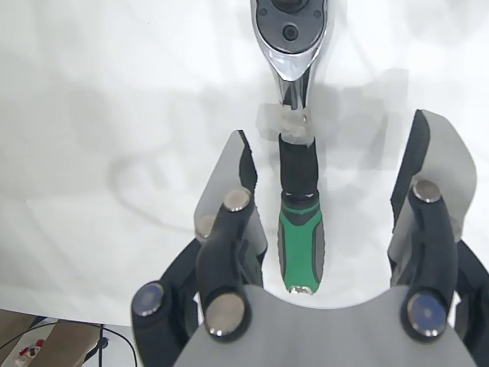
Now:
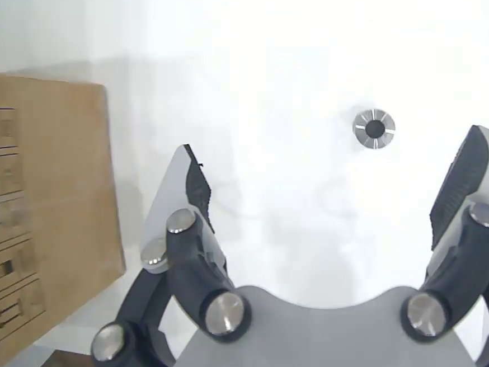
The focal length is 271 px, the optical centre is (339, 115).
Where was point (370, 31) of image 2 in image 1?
out of view
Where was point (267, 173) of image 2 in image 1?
[197, 75]
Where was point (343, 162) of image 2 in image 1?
[376, 58]
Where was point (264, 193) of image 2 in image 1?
[198, 116]
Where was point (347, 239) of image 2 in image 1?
[366, 196]
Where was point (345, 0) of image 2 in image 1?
out of view
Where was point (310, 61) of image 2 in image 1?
out of view
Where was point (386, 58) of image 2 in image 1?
out of view
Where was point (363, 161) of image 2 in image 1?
[421, 58]
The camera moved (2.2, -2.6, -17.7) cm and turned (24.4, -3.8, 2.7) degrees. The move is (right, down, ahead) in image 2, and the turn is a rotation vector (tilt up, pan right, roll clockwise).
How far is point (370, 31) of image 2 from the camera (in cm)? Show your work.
In image 1: out of view, so can't triangulate
Estimated depth: about 29.4 cm
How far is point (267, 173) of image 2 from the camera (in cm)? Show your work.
In image 1: (197, 75)
Lens distortion: small
With the camera's turn undone = (197, 75) rotated by (-24.4, 3.8, -2.7) degrees = (216, 199)
Parallax in x = 216 - 267 = -51 px
Pixels from centre = 216 - 339 = -123 px
Depth = (focal length * move right - pixels from centre * move ahead) / parallax = (271 * 2.2 - (-123) * (-17.7)) / (-51) = (596.2 - 2177.1) / (-51) = -1580.9 / (-51) = 31.0 cm
